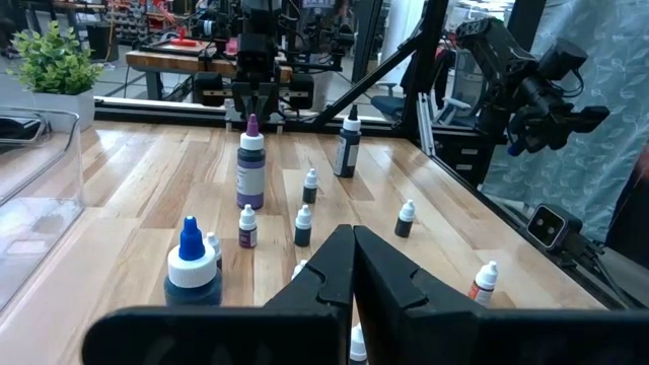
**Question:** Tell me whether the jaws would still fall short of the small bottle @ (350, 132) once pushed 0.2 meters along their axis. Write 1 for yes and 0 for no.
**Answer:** 1

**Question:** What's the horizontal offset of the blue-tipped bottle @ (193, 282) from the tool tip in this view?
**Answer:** 0.089 meters left

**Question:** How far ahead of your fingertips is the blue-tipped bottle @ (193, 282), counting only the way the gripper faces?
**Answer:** 0.063 meters

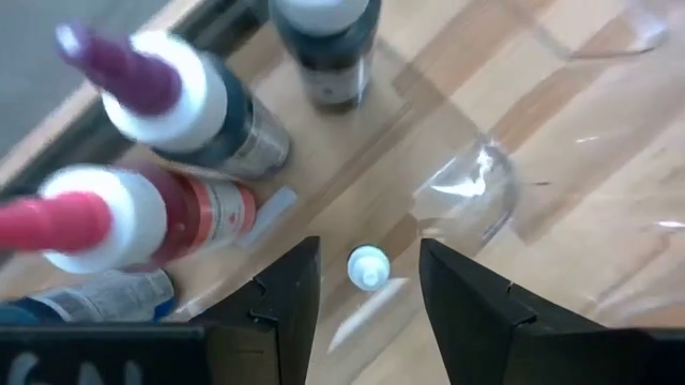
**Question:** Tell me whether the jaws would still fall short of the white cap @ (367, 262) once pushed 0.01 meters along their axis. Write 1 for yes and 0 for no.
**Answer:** 1

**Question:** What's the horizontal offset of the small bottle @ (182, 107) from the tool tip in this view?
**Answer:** 0.051 meters left

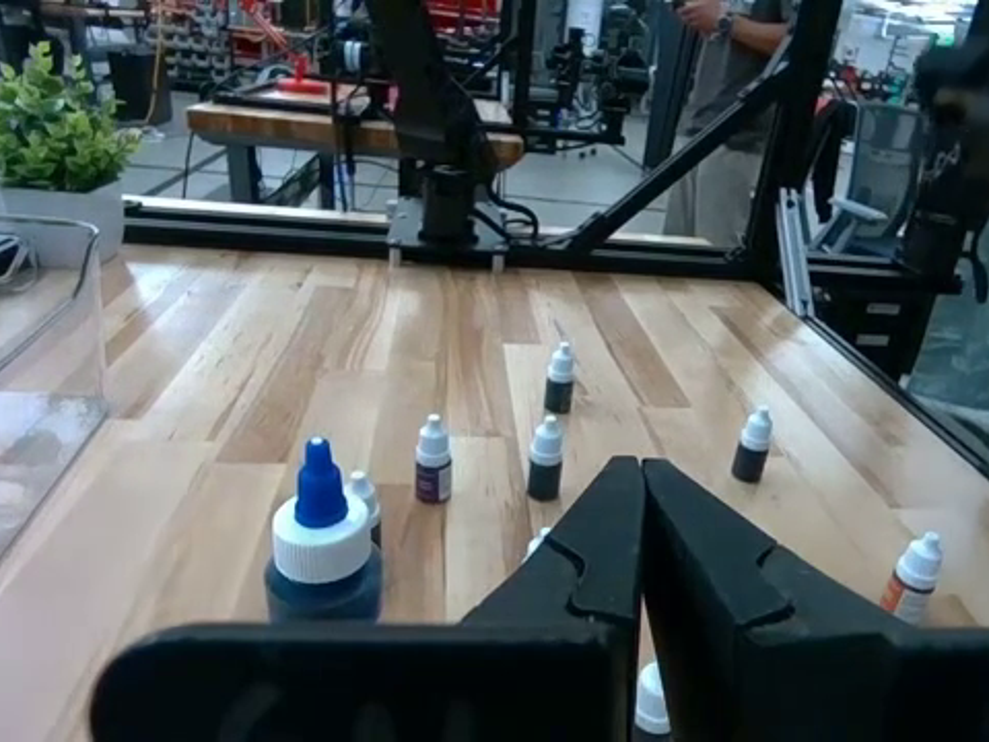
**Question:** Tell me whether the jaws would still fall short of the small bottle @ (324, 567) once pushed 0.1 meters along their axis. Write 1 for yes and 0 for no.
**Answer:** 0

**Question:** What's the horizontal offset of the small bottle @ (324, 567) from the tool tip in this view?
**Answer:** 0.086 meters left

